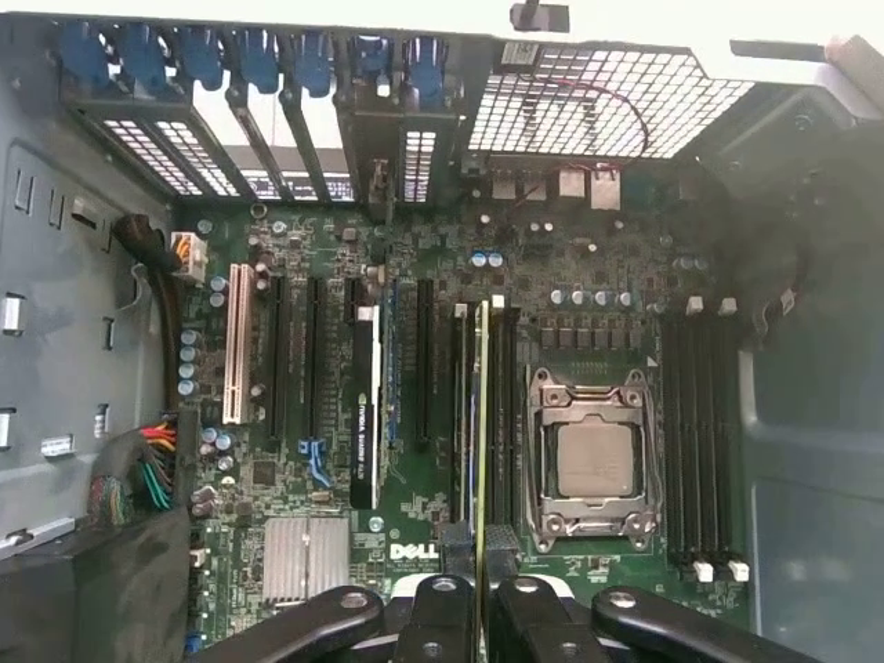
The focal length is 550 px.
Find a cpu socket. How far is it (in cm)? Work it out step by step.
Pixel: (590, 468)
Edge pixels: (589, 387), (593, 536)
Span in the image = sqrt((593 - 589)**2 + (536 - 387)**2) = 149 px
Physical span ~ 8.3 cm
Depth = focal length * physical span / span in the image = 550 * 8.3 / 149 = 30.6 cm
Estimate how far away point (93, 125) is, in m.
0.219
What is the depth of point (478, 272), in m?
0.319
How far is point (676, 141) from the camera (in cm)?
27.6
